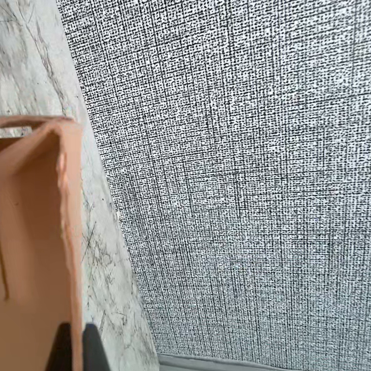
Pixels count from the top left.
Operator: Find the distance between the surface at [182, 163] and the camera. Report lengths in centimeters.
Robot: 49.1 cm.
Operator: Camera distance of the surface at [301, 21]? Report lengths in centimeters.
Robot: 40.2 cm.
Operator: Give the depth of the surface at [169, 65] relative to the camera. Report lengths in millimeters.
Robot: 420 mm.
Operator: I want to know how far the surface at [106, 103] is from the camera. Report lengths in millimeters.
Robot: 437 mm.
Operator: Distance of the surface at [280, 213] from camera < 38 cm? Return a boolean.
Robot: False
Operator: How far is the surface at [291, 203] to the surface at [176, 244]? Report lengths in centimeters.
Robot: 18.2 cm.
